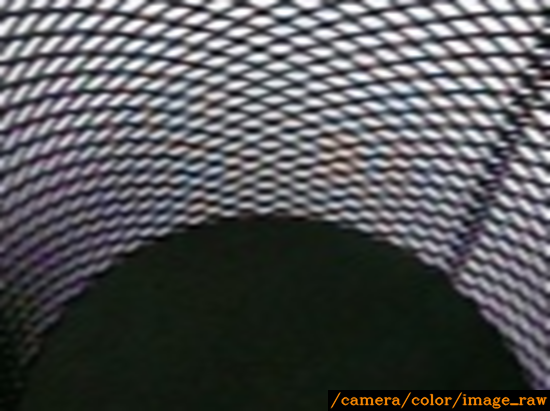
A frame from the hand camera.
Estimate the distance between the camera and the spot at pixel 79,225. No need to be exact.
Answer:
15 centimeters
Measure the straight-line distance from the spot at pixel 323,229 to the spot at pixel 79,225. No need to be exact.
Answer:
5 centimeters
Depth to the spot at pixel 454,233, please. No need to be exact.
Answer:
16 centimeters
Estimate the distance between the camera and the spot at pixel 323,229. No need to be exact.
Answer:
17 centimeters
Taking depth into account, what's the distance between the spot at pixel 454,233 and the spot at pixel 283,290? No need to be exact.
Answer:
3 centimeters
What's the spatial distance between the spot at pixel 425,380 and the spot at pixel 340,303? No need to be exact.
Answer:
2 centimeters
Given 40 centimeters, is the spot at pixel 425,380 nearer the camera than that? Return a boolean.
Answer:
true
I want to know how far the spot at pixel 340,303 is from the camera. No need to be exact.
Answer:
16 centimeters
